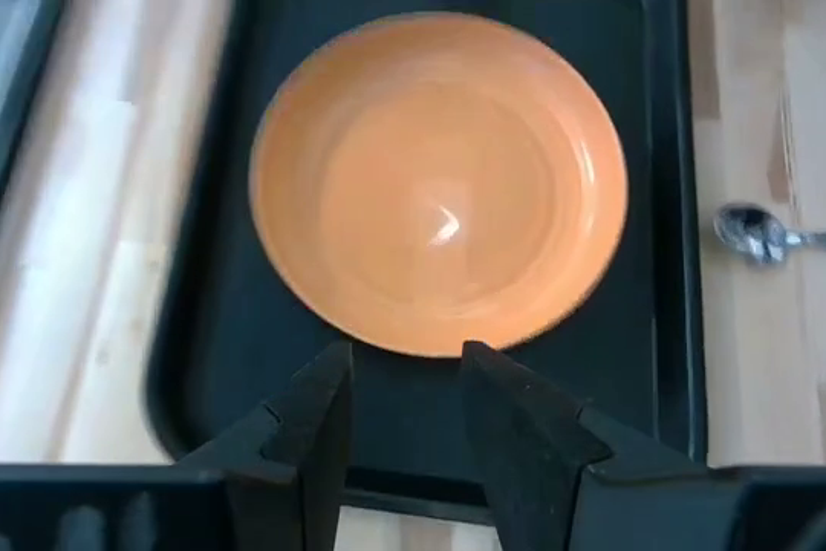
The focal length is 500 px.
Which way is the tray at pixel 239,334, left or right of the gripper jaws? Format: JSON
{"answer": "left"}
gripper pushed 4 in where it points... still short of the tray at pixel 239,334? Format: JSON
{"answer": true}
